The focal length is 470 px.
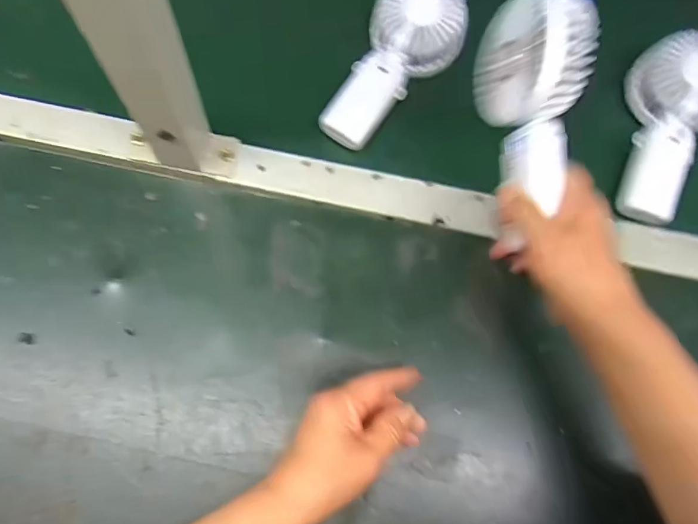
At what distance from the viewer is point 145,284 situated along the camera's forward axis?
40.4cm

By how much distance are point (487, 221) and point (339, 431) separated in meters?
0.235

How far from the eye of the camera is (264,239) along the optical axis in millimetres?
424

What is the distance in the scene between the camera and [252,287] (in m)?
0.409

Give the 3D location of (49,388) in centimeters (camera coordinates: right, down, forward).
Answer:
(-25.3, 10.7, 37.1)

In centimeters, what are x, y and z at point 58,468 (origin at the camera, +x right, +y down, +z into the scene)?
(-23.9, 17.0, 35.7)

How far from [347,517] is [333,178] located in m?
0.296

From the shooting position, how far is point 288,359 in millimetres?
397

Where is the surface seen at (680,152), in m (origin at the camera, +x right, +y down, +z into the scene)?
(0.311, -0.101, 0.482)

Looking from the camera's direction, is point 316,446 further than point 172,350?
No

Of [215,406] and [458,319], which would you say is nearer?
[215,406]

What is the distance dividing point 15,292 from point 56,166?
12.3 cm

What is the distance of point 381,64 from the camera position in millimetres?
468

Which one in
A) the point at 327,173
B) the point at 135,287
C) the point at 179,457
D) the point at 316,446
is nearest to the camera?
the point at 316,446

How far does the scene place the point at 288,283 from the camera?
41.4cm

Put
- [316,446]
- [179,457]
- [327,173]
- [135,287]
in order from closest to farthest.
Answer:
[316,446] < [179,457] < [135,287] < [327,173]

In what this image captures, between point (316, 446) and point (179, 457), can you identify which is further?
point (179, 457)

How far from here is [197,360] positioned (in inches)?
15.24

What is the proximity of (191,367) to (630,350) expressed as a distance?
32.2 cm

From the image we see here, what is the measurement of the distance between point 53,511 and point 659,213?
597mm

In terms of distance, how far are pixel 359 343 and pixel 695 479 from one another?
24.0 cm

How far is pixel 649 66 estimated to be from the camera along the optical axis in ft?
1.648

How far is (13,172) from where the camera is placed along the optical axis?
1.393 ft
